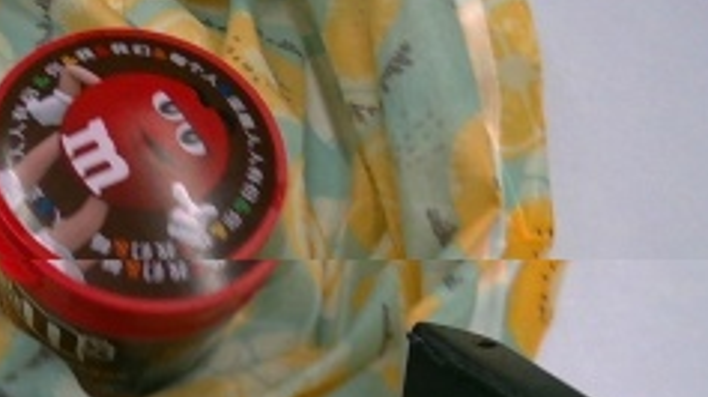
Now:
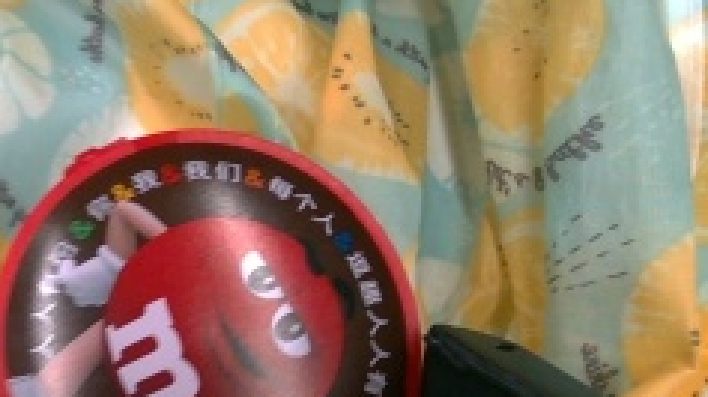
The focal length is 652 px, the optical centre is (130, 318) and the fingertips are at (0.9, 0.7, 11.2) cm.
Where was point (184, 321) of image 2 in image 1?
[115, 132]
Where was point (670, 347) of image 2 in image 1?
[483, 196]
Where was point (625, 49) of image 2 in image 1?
out of view
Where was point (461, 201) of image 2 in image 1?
[342, 155]
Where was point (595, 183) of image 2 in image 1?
[413, 87]
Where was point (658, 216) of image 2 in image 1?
[456, 102]
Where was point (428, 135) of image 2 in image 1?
[309, 104]
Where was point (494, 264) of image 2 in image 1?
[365, 181]
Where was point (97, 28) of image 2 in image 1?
[47, 33]
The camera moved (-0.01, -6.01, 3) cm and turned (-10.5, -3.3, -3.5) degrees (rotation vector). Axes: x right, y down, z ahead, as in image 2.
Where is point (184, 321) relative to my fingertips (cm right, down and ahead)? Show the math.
In image 1: (115, 132)
Lens distortion: small
With the camera's turn undone = (115, 132) rotated by (10.5, 3.3, 3.5) degrees = (169, -6)
Disparity in y = -6 - 321 = -327 px
Pixels from centre = -6 - 318 = -324 px
Depth = (focal length · move down - pixels from centre · move ahead) / disparity = (652 · (-6.01) - (-324) · 3) / (-327) = (-3918.52 - (-972)) / (-327) = -2946.52 / (-327) = 9.0 cm
Right of the camera = (x - centre x) · depth / focal length = (184 - 130) · 9.0 / 652 = 0.7 cm
Down from the camera = (y - centre y) · depth / focal length = (321 - 318) · 9.0 / 652 = 0.0 cm
Offset = (right, down, depth) - fingertips = (0.7, 0.0, 9.0) - (0.9, 0.7, 11.2) = (-0.2, -0.7, -2.2) cm
Is that point where the fingertips would close? maybe
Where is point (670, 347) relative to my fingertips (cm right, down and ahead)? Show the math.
In image 1: (483, 196)
Lens distortion: small
With the camera's turn undone = (483, 196) rotated by (10.5, 3.3, 3.5) degrees = (565, 85)
Disparity in y = 85 - 347 = -262 px
Pixels from centre = 85 - 318 = -233 px
Depth = (focal length · move down - pixels from centre · move ahead) / disparity = (652 · (-6.01) - (-233) · 3) / (-262) = (-3918.52 - (-699)) / (-262) = -3219.52 / (-262) = 12.3 cm
Right of the camera = (x - centre x) · depth / focal length = (670 - 130) · 12.3 / 652 = 10.2 cm
Down from the camera = (y - centre y) · depth / focal length = (347 - 318) · 12.3 / 652 = 0.5 cm
Offset = (right, down, depth) - fingertips = (10.2, 0.5, 12.3) - (0.9, 0.7, 11.2) = (9.3, -0.2, 1.1) cm
Is that point where the fingertips would close? no
